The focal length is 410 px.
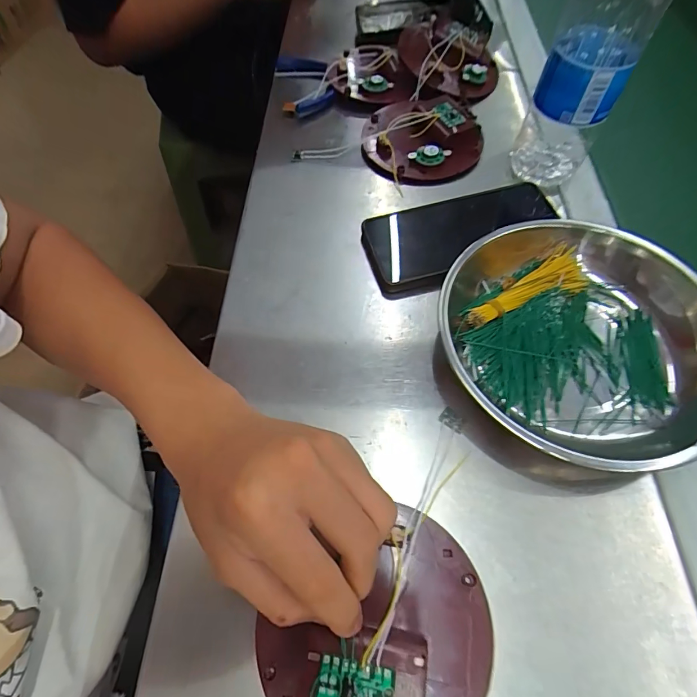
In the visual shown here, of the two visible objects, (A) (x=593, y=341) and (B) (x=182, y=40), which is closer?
(A) (x=593, y=341)

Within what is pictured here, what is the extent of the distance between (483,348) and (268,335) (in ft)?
0.54

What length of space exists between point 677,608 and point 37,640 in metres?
0.38

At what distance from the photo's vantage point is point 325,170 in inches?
16.53

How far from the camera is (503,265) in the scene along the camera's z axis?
32.9 cm

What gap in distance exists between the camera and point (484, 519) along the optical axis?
0.822 ft

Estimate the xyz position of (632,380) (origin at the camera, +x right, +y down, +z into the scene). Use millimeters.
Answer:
(198, 22, 290)

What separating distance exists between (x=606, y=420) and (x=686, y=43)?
0.39 metres

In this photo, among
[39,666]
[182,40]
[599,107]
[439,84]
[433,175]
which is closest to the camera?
[39,666]

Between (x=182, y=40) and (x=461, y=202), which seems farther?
(x=182, y=40)

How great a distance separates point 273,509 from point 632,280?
27.6 centimetres

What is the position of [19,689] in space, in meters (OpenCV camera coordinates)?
(-0.199, 0.206, 0.251)

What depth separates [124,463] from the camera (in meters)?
0.36

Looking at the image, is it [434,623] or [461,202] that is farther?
[461,202]

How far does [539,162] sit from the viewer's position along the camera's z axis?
0.39m

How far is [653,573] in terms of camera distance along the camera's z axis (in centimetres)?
23.1

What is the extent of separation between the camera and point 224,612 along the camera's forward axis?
18.15 inches

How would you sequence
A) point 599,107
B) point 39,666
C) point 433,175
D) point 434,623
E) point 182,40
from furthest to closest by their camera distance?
point 182,40, point 433,175, point 599,107, point 39,666, point 434,623

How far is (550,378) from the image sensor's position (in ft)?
0.95

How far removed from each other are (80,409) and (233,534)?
270mm

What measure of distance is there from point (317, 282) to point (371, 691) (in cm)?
26.3

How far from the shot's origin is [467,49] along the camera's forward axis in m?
0.47

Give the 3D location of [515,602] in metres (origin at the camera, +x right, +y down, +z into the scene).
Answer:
(0.092, 0.139, 0.228)
